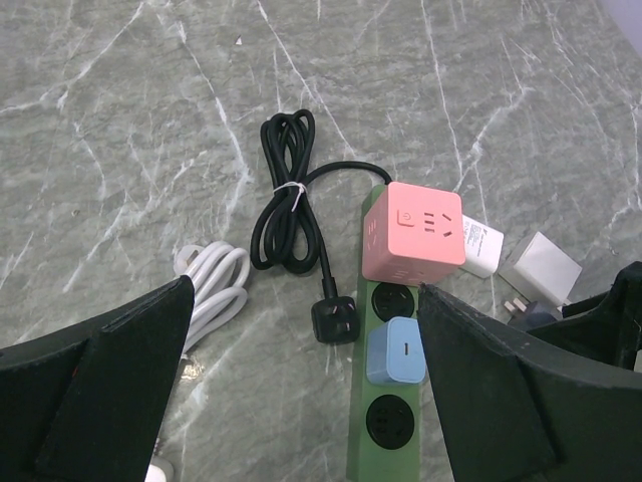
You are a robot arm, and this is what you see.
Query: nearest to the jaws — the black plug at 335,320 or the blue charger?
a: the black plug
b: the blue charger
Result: b
